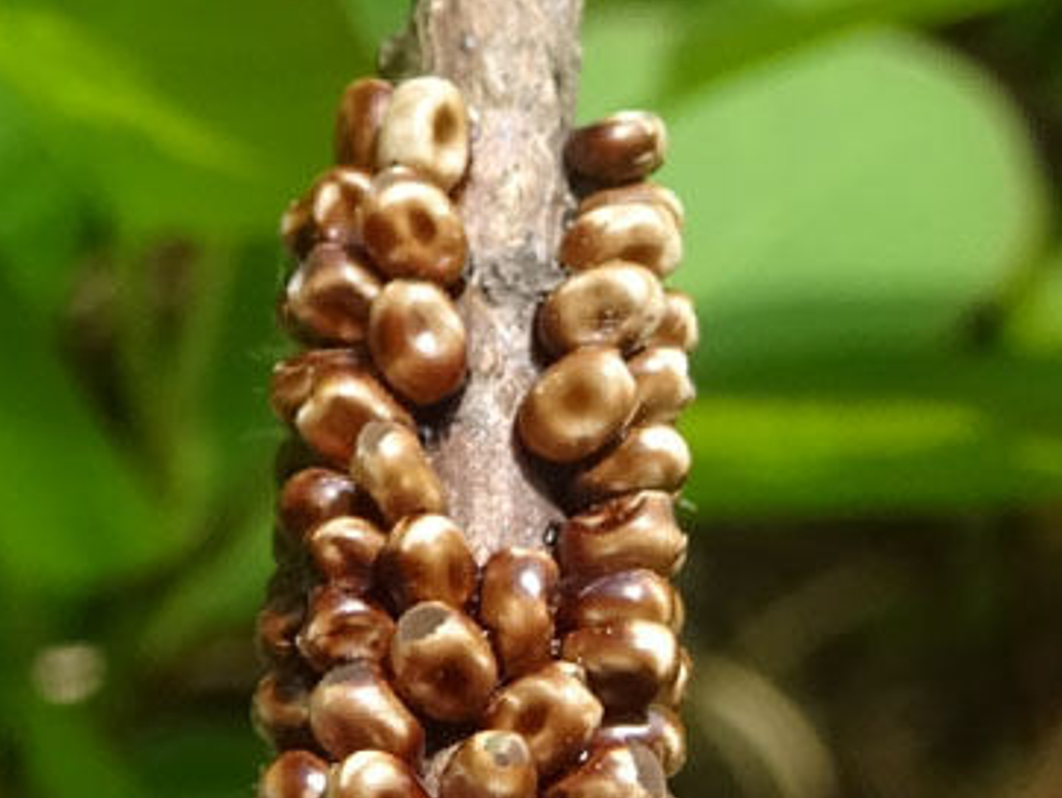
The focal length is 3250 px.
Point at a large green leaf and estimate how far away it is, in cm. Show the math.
Pixel: (849, 195)
Endpoints: (585, 107), (1037, 195)
Size in the image = √((1037 - 585)² + (195 - 107)²) = 460 px
True size ≈ 1.3 cm
Distance = focal length · true size / size in the image = 3250 · 1.3 / 460 = 9.2 cm
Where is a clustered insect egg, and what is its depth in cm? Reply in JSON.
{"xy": [467, 685], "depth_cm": 5.3}
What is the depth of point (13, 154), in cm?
7.9
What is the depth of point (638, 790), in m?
0.05
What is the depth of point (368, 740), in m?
0.05
